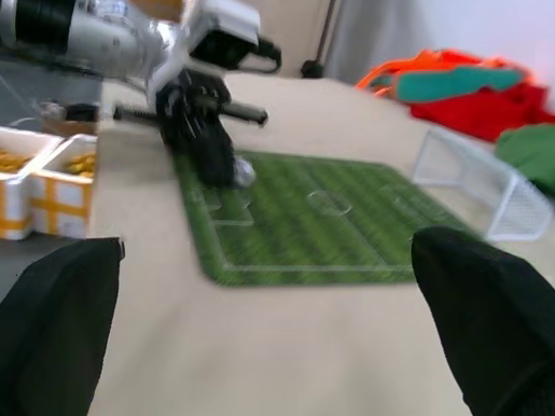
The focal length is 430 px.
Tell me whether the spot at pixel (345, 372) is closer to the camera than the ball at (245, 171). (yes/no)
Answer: Yes
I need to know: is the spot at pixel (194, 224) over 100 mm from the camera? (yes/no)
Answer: Yes
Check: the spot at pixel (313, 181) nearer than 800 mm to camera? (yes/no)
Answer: Yes
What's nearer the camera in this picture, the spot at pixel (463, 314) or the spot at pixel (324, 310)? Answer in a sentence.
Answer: That's the spot at pixel (463, 314).
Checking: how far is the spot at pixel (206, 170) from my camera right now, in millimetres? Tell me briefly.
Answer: Somewhere near 320 mm.
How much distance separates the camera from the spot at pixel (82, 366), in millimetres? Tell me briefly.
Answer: 73 mm, roughly.
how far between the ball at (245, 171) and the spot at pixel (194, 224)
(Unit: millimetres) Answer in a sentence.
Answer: It's about 83 mm.
